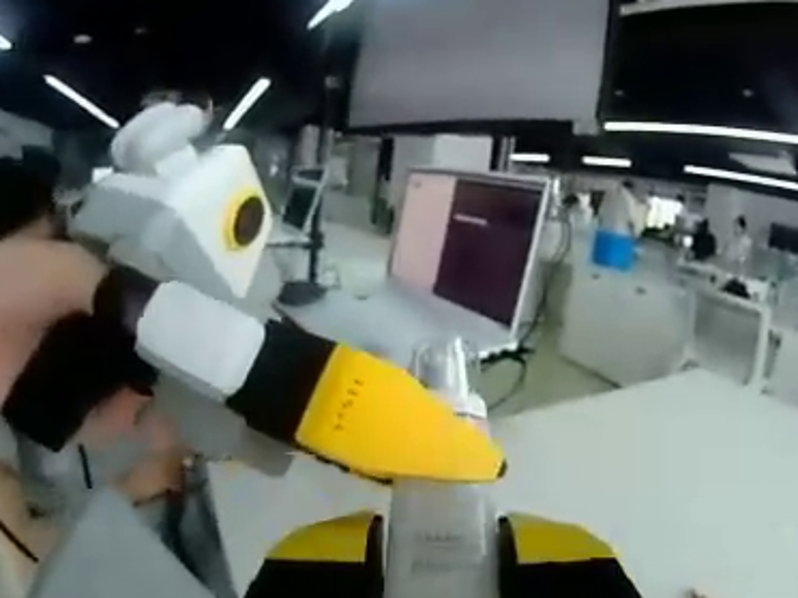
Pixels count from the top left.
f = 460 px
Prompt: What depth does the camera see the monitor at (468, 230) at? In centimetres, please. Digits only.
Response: 73.4

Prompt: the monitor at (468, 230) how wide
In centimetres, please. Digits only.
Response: 22.0

